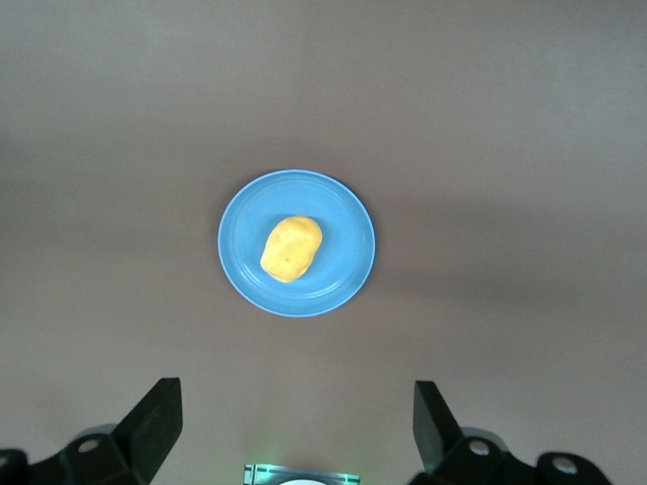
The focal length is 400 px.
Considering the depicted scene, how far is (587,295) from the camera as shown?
0.537m

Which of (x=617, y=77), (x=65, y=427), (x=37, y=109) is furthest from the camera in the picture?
(x=65, y=427)

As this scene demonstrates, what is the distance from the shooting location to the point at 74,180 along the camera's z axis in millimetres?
506

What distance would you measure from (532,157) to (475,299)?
0.654 feet

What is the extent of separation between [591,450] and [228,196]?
68.6 cm

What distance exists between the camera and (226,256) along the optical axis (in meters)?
0.517

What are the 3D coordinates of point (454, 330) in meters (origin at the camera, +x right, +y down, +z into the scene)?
(0.187, 0.125, 0.560)

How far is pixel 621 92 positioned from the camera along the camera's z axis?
452 millimetres

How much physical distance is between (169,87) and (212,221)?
0.168 meters

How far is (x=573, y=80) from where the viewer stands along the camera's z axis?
449 millimetres

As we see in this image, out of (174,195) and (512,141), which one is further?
(174,195)

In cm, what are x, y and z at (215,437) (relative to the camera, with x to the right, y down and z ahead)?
(-17.7, 31.9, 64.1)

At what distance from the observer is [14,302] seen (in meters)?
0.567

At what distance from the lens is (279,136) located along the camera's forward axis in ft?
1.575

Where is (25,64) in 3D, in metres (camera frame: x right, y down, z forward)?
(-0.348, -0.207, 0.462)

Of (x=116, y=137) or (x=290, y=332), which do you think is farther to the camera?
(x=290, y=332)

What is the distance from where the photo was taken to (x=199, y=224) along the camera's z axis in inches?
20.48

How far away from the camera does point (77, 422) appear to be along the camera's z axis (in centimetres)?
63.7

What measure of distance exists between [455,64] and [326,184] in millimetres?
201

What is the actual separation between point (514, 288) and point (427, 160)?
0.715ft

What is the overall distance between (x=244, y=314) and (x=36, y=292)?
298mm

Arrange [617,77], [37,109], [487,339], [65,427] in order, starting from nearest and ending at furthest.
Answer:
[617,77] < [37,109] < [487,339] < [65,427]

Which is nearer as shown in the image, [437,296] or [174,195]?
[174,195]
